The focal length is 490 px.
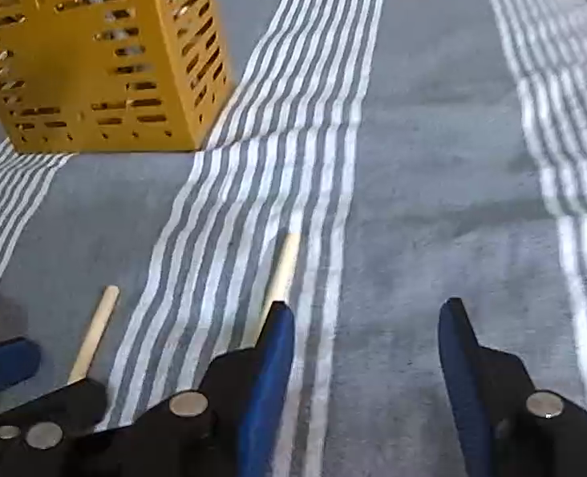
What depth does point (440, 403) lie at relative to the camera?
0.513 feet

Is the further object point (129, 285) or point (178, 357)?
point (129, 285)

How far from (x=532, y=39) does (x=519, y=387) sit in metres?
0.302

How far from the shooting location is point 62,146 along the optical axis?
29.4 cm

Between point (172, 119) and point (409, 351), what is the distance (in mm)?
175

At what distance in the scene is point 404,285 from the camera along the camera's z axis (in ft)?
0.623

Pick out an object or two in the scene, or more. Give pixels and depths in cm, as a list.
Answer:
- striped cloth (523,154): 22.5 cm
- yellow perforated caddy (98,58): 23.8 cm

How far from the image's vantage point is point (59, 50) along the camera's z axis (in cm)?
23.9

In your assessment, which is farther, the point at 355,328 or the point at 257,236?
the point at 257,236

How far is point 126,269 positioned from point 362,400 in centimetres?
12.3

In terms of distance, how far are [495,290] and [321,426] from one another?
3.26 inches

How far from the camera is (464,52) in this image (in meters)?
0.298

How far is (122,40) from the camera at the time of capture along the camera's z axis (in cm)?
22.9

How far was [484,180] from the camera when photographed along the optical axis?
0.715 ft

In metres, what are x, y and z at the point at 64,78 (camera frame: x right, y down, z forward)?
(-0.135, -0.087, 0.253)

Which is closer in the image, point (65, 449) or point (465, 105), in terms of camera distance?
point (65, 449)

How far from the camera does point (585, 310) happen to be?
0.163m

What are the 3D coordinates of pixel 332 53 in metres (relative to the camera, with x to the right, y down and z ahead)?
(0.025, -0.126, 0.321)
